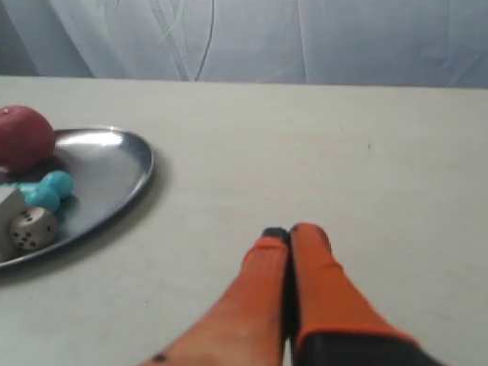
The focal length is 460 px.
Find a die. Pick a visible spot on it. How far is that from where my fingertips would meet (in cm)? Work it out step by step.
Where the fingertips would meet: at (290, 260), depth ≈ 12.0 cm
Die: at (35, 228), depth ≈ 42.2 cm
Forward = object depth - fingertip depth = 42.2 - 12.0 = 30.2 cm
Right of the fingertips ≈ -23.3 cm
Down from the fingertips ≈ 5.0 cm
Straight-line distance = √(forward² + right² + down²) = √(30.2² + (-23.3)² + 5.0²) = 38.5 cm
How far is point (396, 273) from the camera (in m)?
0.368
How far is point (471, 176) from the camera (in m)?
0.474
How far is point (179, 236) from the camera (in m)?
0.434
